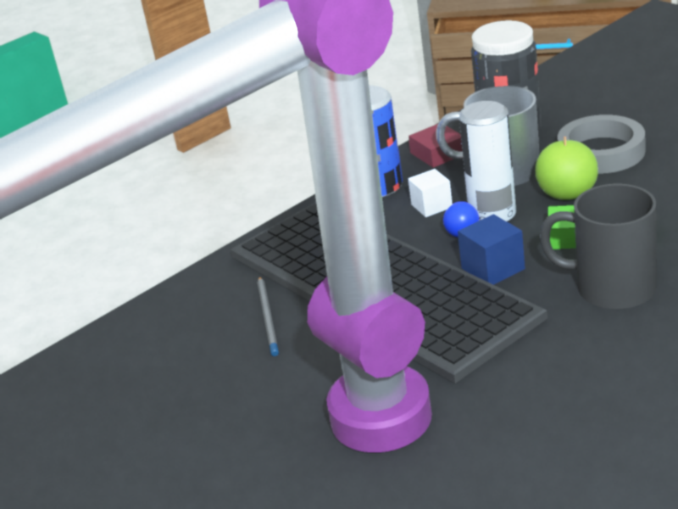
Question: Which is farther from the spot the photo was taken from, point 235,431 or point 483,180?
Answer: point 483,180

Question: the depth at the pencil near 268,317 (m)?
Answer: 1.28

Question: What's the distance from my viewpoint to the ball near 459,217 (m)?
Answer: 1.34

